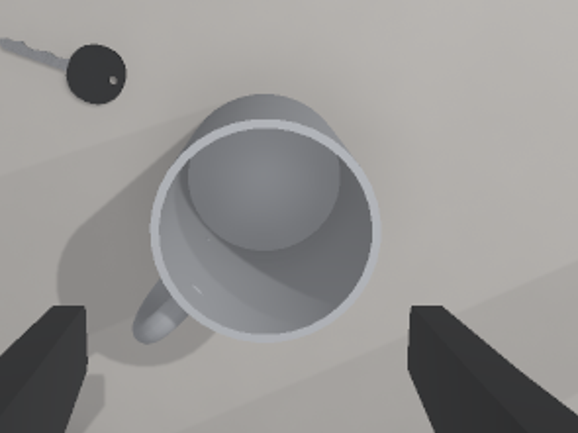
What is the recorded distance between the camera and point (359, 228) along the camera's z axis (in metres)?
0.29

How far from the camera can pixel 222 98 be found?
362 mm

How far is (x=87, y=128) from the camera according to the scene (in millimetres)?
363

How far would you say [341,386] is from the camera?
1.306ft

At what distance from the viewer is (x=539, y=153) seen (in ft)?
1.23

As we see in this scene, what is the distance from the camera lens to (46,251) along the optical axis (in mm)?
376

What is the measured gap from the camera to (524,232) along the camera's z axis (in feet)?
1.25

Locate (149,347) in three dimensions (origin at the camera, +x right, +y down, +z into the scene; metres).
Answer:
(-0.071, 0.067, 0.389)

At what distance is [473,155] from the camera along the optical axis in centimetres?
37.3

